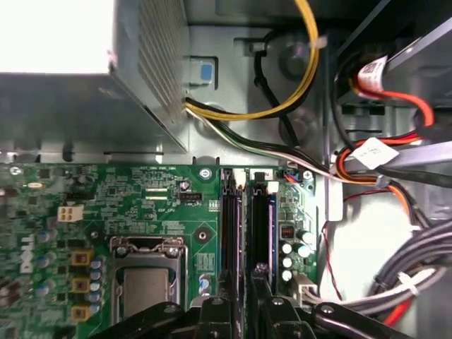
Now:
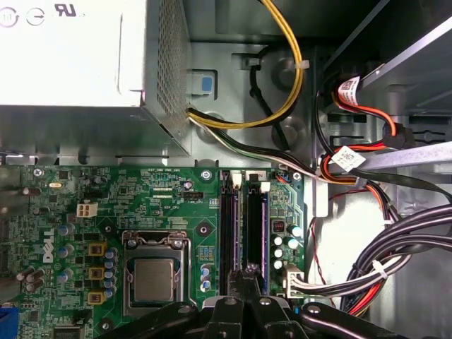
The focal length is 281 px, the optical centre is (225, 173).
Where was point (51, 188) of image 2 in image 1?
[30, 189]
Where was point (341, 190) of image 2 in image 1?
[356, 191]
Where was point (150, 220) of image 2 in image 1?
[142, 225]
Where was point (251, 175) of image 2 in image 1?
[256, 174]
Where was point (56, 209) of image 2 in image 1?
[37, 212]
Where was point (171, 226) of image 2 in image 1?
[166, 231]
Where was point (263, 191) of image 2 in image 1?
[270, 191]
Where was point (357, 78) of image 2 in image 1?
[383, 58]
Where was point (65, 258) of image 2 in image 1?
[46, 268]
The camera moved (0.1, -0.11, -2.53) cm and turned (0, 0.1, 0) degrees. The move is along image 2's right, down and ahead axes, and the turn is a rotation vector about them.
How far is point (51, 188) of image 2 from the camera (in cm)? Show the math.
Same point in image 1: (30, 189)
Lens distortion: small
With the camera's turn undone = (30, 189) rotated by (0, -0.1, 0) degrees = (29, 189)
Disparity in x = 29 - 51 = -22 px
Pixels from centre = 29 - 225 = -196 px
Depth = (focal length · move right - pixels from centre · move ahead) / disparity = (281 · 0.1 - (-196) · (-2.53)) / (-22) = (28.1 - 495.88) / (-22) = -467.78 / (-22) = 21.3 cm
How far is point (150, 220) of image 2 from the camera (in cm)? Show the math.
Same point in image 1: (142, 225)
Lens distortion: small
With the camera's turn undone = (142, 225) rotated by (0, -0.1, 0) degrees = (141, 225)
Disparity in x = 141 - 150 = -9 px, too small to triangulate
Depth by eye ≈ 22.1 cm
